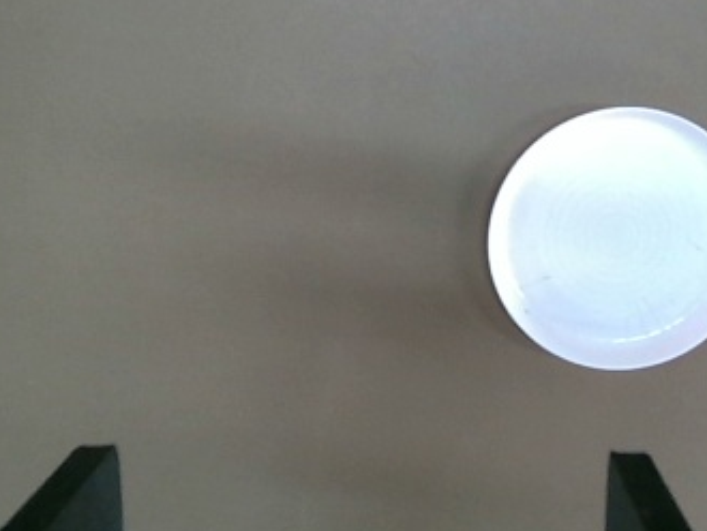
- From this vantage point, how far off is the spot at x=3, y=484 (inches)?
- 26.0 in.
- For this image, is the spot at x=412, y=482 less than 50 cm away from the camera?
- No.
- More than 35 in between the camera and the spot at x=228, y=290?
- No.
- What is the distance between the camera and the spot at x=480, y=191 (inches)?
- 22.5 in.
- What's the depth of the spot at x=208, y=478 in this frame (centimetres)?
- 64.5 cm.
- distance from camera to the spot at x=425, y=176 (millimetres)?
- 573 mm.
